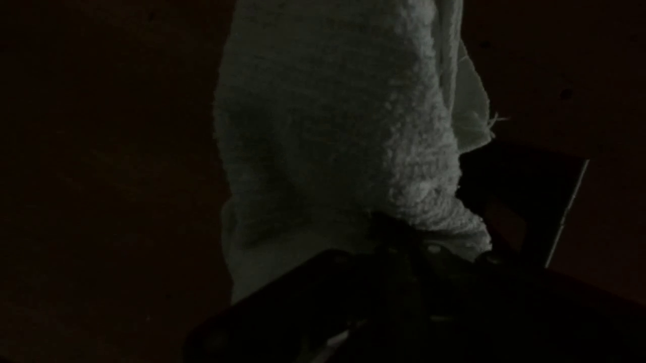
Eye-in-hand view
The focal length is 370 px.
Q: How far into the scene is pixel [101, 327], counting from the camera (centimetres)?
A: 36.9
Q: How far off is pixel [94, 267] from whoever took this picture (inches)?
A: 13.9
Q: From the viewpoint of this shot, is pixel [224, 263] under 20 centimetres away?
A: no
